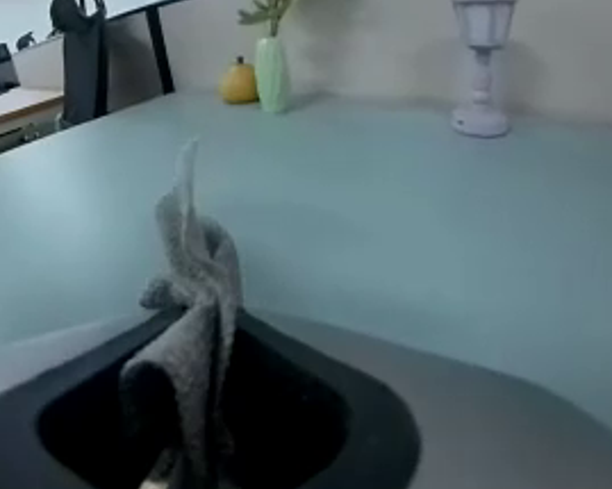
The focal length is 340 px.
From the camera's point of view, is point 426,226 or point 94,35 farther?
point 94,35

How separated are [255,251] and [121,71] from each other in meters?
0.985

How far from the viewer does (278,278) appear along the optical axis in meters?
0.242

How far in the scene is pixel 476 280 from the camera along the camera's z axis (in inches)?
9.14

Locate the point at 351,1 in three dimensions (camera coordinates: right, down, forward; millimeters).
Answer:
(97, -387, 481)

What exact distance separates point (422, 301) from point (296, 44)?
0.542 meters

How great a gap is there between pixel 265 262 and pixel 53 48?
1558mm

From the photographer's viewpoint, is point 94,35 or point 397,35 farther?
point 94,35

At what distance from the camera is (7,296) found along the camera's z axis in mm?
206

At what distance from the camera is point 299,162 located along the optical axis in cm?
38.3

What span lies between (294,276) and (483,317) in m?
0.119

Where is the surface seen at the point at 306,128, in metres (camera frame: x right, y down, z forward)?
(0.004, -0.160, 0.469)

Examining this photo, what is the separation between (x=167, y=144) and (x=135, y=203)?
0.551 feet

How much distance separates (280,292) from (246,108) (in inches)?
17.86

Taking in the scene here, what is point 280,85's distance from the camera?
503 millimetres

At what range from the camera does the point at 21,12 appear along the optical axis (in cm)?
296.6

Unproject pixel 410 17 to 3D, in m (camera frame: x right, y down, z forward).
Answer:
(0.181, -0.332, 0.460)

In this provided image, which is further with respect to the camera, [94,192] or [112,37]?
[112,37]

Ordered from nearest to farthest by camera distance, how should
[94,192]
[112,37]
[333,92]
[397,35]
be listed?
[94,192] → [397,35] → [333,92] → [112,37]

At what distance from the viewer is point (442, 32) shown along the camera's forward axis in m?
0.456

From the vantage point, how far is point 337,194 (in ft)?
1.071

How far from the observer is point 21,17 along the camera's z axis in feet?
9.815

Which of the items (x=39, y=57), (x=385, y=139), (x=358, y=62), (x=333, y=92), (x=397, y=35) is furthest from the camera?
(x=39, y=57)
